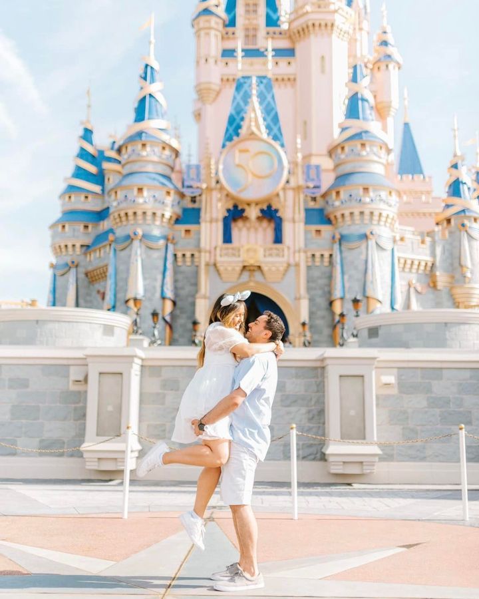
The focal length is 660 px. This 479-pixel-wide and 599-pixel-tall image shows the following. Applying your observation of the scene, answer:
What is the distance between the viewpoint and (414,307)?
31.3m

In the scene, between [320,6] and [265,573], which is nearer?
[265,573]

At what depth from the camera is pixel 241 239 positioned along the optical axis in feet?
99.6

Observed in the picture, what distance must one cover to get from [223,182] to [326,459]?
828 inches

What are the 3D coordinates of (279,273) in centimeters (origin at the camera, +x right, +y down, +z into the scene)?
(177, -114, 2953)

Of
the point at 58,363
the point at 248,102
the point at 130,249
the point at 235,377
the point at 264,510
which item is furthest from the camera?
the point at 248,102

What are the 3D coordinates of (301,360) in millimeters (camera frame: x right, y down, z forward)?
(1055, 1033, 11211)

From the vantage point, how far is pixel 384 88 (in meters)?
40.7

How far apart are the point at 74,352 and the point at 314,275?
1963 cm

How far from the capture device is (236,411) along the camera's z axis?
4.22 meters

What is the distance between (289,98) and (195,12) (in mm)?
7282

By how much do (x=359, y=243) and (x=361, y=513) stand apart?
22997 mm

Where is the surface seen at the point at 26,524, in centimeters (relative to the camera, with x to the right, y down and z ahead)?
(-195, 206, 605)

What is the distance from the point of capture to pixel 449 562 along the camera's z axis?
15.2 ft

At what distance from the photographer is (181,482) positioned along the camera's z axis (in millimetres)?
10672

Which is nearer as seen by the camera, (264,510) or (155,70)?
(264,510)

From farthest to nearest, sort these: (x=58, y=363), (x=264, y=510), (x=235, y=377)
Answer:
(x=58, y=363) → (x=264, y=510) → (x=235, y=377)

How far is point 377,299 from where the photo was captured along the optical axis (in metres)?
28.1

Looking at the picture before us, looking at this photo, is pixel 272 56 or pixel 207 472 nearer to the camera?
pixel 207 472

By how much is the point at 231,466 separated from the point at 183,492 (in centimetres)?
558

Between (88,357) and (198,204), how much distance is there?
21.1 meters

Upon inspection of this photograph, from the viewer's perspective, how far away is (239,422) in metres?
4.20

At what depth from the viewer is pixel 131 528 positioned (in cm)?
591
